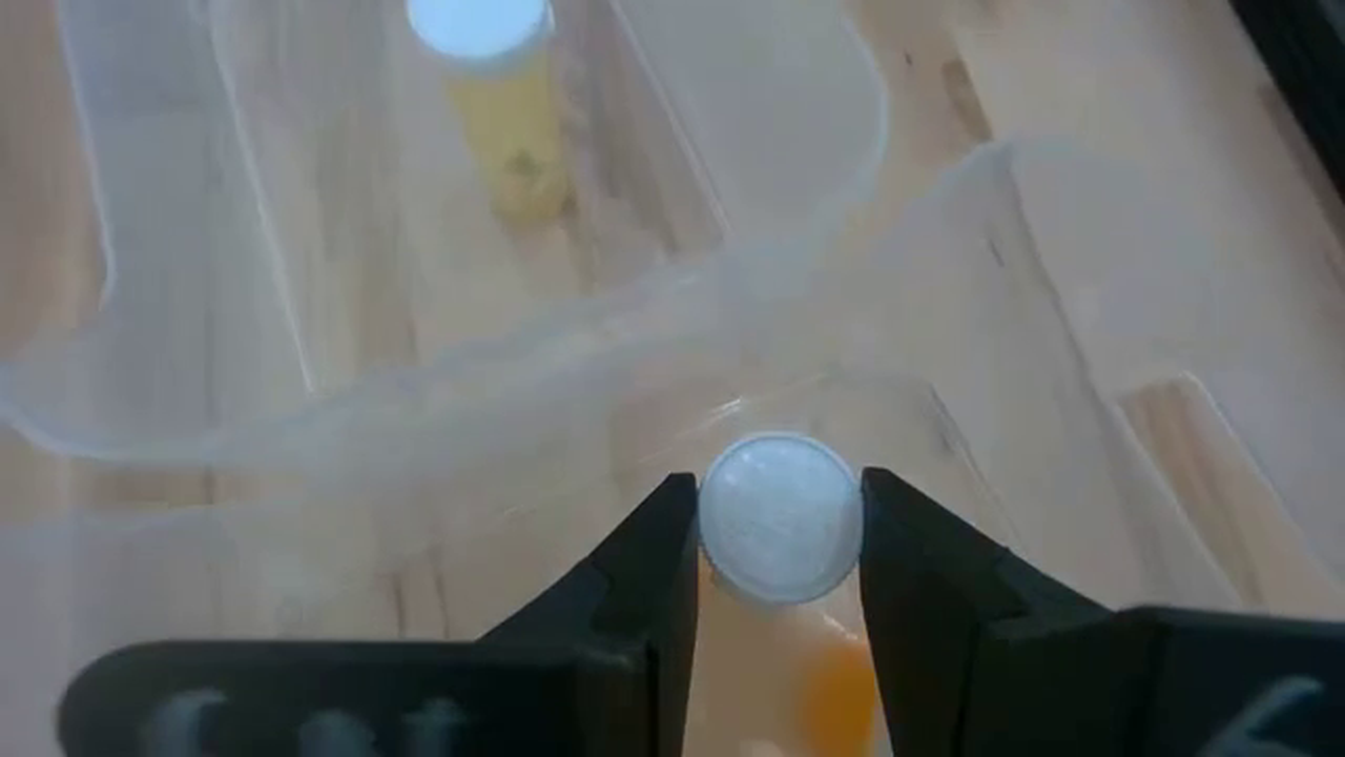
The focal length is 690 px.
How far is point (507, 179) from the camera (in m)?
0.17
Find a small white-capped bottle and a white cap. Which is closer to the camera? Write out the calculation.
Small white-capped bottle: pixel (488, 34), depth ~ 13.3 cm
White cap: pixel (782, 505), depth ~ 9.6 cm
Comparison: 9.6 < 13.3
Answer: white cap
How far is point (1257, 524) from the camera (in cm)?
17.6
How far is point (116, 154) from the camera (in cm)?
19.9
